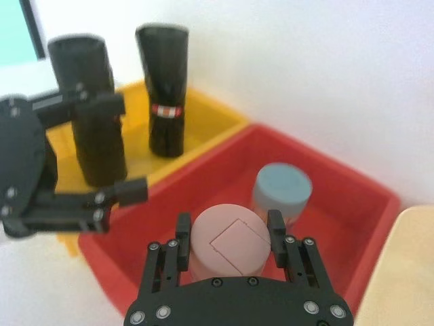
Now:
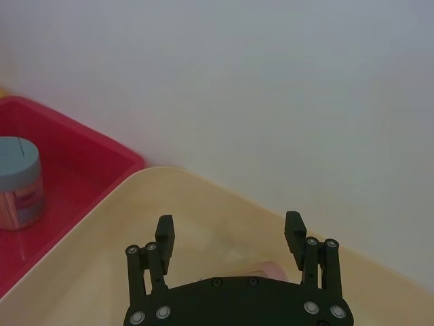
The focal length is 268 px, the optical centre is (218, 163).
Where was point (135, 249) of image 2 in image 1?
on the gripper
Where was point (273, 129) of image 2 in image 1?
out of view
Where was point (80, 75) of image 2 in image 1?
[333, 109]
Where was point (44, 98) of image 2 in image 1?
[282, 130]
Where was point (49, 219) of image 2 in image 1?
hidden
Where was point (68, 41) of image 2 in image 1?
[330, 77]
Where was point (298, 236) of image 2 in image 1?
on the gripper
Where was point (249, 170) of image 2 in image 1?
out of view
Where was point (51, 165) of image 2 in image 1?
hidden
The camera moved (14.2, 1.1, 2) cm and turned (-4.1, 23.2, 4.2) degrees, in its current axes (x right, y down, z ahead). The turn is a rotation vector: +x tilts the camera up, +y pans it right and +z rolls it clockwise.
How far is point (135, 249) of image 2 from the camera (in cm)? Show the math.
Same point in image 1: it moves with the camera, so can't triangulate
Depth by eye: about 14.3 cm
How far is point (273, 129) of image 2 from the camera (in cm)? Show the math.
Same point in image 1: out of view, so can't triangulate
Depth by eye: about 23.8 cm
